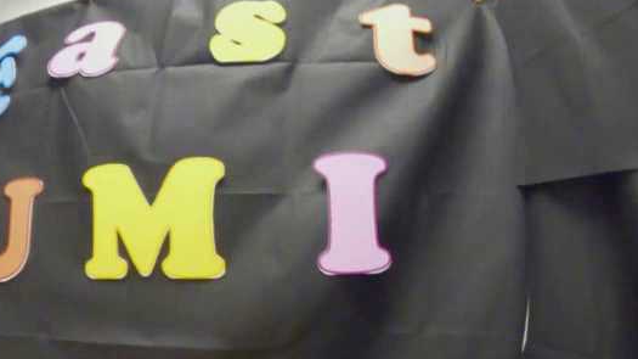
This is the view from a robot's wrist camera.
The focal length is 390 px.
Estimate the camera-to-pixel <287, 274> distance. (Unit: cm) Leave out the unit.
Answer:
84.1
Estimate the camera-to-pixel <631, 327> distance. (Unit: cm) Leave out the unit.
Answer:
47.2
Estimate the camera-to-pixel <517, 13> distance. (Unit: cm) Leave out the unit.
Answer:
88.0
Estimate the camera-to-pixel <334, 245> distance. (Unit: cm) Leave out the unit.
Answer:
85.6
